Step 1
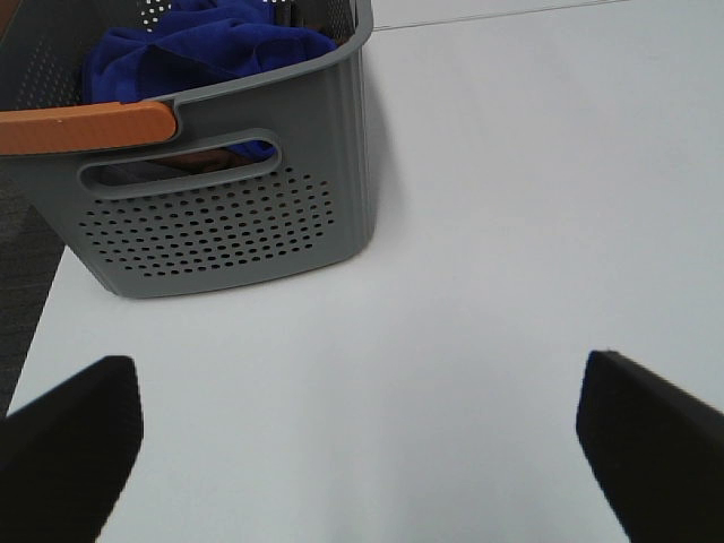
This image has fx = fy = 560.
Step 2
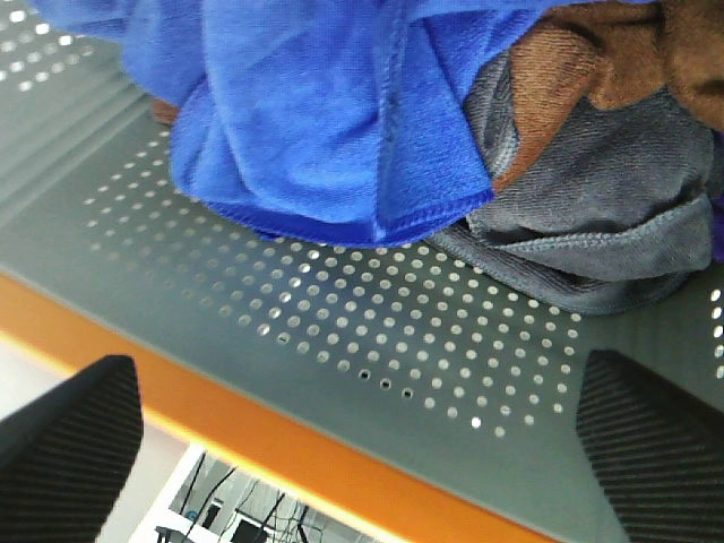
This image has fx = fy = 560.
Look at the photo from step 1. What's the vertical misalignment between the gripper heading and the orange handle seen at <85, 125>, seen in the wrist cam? up 2.6 centimetres
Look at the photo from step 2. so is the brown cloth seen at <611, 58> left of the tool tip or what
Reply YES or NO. NO
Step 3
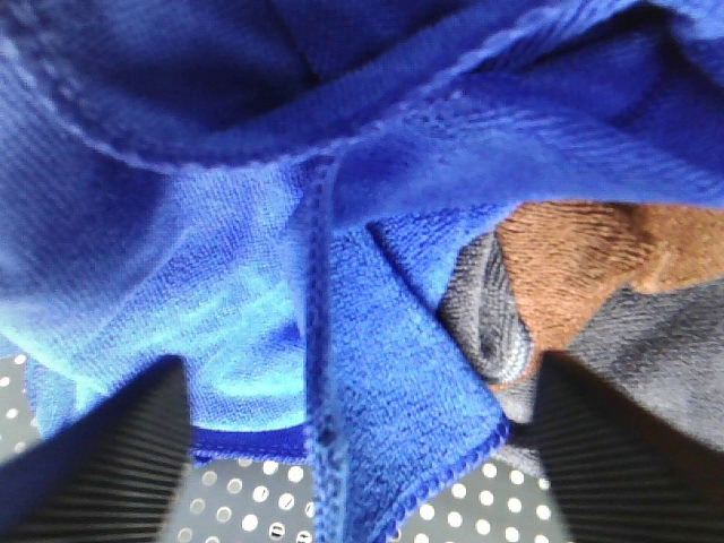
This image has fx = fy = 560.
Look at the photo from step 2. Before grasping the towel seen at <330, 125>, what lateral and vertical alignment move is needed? left 1.2 centimetres, then up 3.3 centimetres
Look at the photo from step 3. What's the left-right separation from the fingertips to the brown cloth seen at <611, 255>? right 5.9 centimetres
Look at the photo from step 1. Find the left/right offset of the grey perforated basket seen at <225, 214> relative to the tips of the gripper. left 8.7 centimetres
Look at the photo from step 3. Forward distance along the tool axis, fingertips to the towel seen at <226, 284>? 4.3 centimetres
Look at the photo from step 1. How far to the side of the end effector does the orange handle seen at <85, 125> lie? left 14.3 centimetres
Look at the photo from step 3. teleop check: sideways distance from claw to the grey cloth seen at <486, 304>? right 3.5 centimetres
